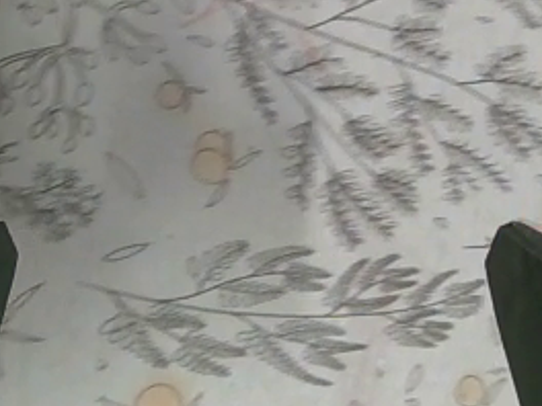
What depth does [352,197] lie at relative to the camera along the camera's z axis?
216 millimetres

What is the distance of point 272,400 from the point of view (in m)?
0.209

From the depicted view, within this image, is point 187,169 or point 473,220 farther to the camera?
point 473,220

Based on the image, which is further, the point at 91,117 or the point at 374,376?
the point at 374,376

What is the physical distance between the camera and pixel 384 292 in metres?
0.220

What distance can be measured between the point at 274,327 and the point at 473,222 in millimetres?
66

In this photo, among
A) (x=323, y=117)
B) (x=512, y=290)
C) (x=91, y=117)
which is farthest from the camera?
(x=323, y=117)

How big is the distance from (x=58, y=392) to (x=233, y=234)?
5.6 cm

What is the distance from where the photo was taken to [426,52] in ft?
0.730

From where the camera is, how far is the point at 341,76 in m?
0.214

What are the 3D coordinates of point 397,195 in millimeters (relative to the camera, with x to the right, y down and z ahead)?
(35, -2, 220)

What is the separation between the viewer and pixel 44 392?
19.0cm

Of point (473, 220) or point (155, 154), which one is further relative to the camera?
point (473, 220)

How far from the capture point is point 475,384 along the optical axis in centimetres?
23.0

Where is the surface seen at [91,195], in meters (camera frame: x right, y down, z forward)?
(-0.043, -0.002, 0.192)

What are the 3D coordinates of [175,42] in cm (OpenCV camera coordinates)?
(-2.4, -4.0, 19.8)

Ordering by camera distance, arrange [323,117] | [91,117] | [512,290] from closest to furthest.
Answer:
[512,290], [91,117], [323,117]

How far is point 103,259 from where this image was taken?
7.61 inches

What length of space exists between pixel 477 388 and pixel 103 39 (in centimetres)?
14.1

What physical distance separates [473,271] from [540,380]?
0.338 feet

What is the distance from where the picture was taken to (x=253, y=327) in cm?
20.7

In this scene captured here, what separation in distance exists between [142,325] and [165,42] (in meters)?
0.070

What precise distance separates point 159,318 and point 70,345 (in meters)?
0.022
